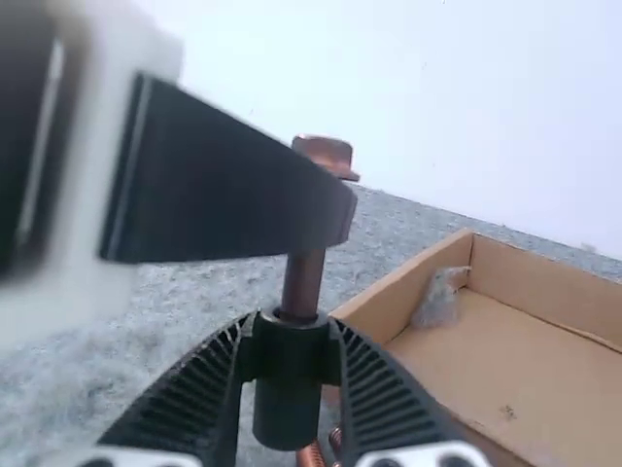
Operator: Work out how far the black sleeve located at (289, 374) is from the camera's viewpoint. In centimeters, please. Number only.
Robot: 11.6
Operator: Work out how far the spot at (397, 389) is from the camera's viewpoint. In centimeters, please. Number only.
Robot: 9.3
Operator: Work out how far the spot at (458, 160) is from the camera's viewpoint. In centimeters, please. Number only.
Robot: 46.0
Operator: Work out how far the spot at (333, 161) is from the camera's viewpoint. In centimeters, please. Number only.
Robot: 11.4
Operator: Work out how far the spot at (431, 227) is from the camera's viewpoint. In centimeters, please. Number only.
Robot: 43.4
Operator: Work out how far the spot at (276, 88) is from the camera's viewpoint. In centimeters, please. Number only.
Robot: 52.5
